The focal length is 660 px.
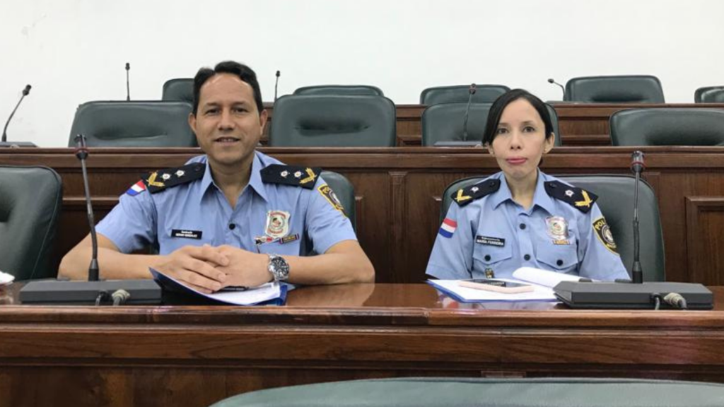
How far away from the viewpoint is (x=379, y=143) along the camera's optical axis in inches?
103

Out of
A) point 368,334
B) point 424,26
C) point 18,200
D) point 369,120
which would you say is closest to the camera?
point 368,334

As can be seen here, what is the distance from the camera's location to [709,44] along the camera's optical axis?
5.11 m

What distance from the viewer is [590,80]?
4199 millimetres

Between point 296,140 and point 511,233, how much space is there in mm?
1243

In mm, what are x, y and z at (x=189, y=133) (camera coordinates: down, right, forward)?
(-267, -662, 2520)

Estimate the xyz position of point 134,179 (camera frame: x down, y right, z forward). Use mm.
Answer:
(-69, -662, 1917)

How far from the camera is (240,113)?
1.66 meters

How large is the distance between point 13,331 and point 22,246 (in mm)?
797

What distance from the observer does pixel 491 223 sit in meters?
1.67

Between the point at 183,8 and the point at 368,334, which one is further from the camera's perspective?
the point at 183,8

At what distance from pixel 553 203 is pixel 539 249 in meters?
0.13

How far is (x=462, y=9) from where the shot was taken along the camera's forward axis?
511 cm

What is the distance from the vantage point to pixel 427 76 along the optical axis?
5129 millimetres

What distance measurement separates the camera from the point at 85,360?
2.65 feet

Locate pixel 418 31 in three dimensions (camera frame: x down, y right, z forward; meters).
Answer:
(-1.34, 0.44, 5.11)

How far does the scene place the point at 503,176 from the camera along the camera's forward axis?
5.66ft

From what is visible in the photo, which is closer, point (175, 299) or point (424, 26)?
point (175, 299)

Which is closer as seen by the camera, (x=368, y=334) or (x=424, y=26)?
(x=368, y=334)

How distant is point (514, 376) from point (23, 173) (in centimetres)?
131

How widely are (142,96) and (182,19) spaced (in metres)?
0.69

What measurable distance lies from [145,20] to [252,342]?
16.2 ft

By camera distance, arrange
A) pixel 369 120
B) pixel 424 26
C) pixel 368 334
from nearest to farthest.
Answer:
pixel 368 334 → pixel 369 120 → pixel 424 26
